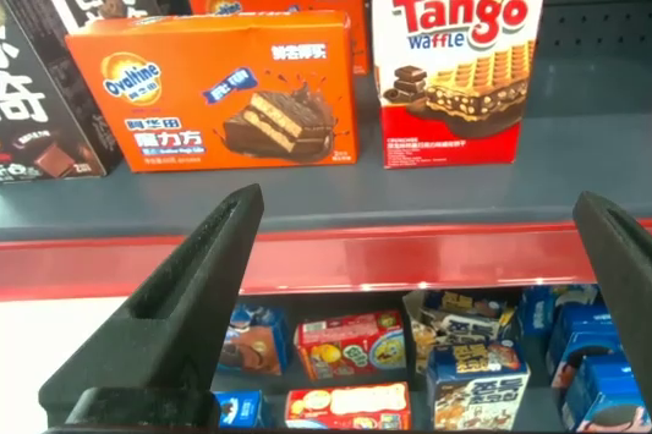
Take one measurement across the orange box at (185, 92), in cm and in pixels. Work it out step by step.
Physical size ≈ 17.4 cm
Edge pixels: (94, 96), (351, 86)
Size in pixels = sqrt((351 - 94)^2 + (96 - 86)^2) = 257 px
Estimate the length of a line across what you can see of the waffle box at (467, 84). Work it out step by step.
Physical size ≈ 9.7 cm
Edge pixels: (377, 84), (527, 84)
Size in pixels = 527 - 377 = 150 px
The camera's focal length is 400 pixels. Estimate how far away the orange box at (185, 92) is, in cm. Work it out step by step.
Distance = focal length * physical size / size in pixels = 400 * 17.4 / 257 = 27.1 cm
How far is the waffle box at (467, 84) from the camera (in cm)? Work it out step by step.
Distance = focal length * physical size / size in pixels = 400 * 9.7 / 150 = 25.9 cm
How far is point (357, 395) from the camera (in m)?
0.503
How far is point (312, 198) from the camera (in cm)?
27.1
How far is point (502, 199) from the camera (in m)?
0.259
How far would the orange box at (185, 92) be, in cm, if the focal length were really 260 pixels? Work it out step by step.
Distance = focal length * physical size / size in pixels = 260 * 17.4 / 257 = 17.6 cm
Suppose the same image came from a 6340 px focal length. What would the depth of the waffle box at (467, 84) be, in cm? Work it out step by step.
Distance = focal length * physical size / size in pixels = 6340 * 9.7 / 150 = 410.0 cm
